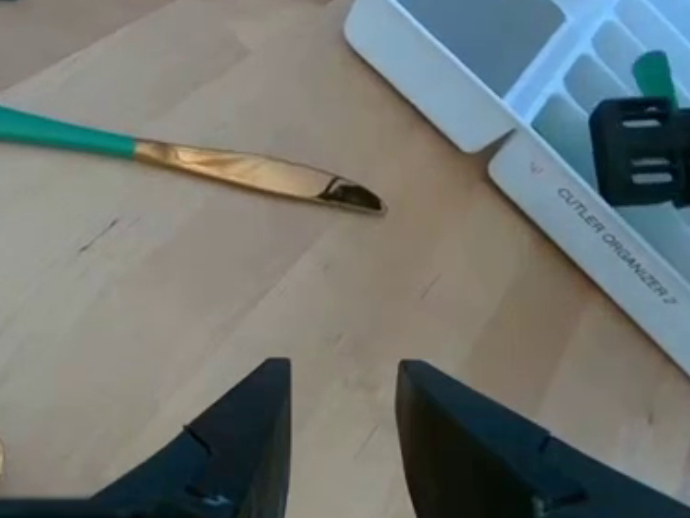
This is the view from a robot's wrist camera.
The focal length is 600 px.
<question>How far off is the knife at (126,143) from whoever took this picture? Tell me briefly.</question>
<answer>I'd estimate 25.2 centimeters.</answer>
<question>What depth does the camera see pixel (61,143) at? Tell me briefly.</question>
<answer>Looks like 23.8 centimeters.</answer>
<question>depth of pixel (652,431)
Tell me briefly.</question>
<answer>Its depth is about 34.7 centimeters.</answer>
<question>How much is the distance from the knife at (126,143) to pixel (15,6)? Tell me briefly.</question>
<answer>8.4 centimeters or so.</answer>
<question>Is the camera closer to pixel (158,93) than to pixel (261,47)? Write 1 for yes and 0 for no.</question>
<answer>1</answer>
<question>pixel (15,6) vs pixel (169,409), which is further away
Tell me briefly.</question>
<answer>Pixel (15,6) is farther.</answer>
<question>Give me the range from the camera to pixel (197,409). Tell me briefly.</question>
<answer>22.2 centimeters from the camera.</answer>
<question>What distance separates pixel (61,143) from pixel (261,47)? Tell me briefly.</question>
<answer>Roughly 13.1 centimeters in a straight line.</answer>
